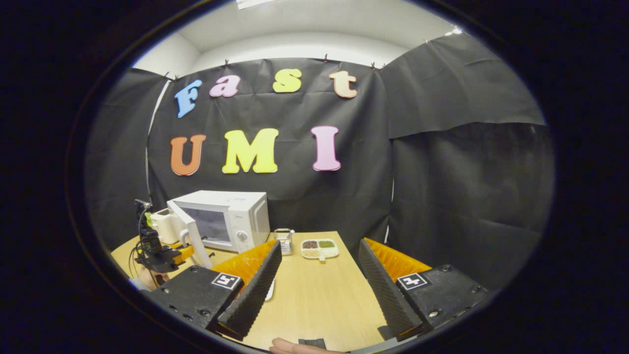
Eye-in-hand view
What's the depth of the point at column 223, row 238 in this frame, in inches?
Looking through the camera, the point at column 223, row 238 is about 24.1 inches away.
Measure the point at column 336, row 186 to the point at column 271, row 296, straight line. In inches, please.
The point at column 271, row 296 lies at a distance from the point at column 336, row 186 of about 29.4 inches.
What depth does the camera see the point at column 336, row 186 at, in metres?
The point at column 336, row 186 sits 0.945 metres from the camera.
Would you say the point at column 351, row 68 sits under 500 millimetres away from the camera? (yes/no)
No
